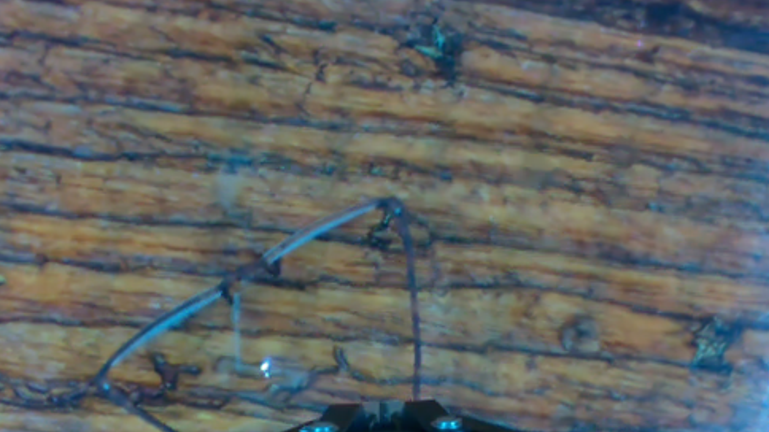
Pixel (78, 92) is 0.0 cm above the work surface.
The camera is 28.9 cm above the work surface.
